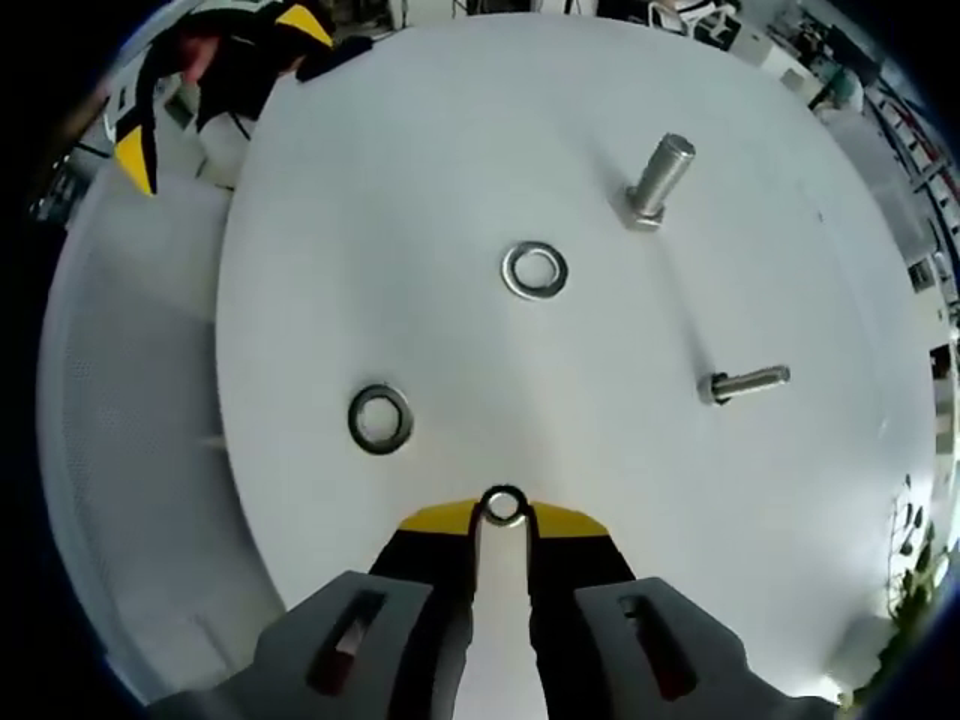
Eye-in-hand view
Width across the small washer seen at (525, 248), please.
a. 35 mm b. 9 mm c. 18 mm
a
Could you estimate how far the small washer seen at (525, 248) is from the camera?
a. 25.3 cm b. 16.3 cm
b
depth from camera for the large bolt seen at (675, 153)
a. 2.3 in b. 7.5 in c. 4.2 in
c
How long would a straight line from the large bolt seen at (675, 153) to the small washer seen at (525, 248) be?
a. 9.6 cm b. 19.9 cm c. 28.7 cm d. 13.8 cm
a
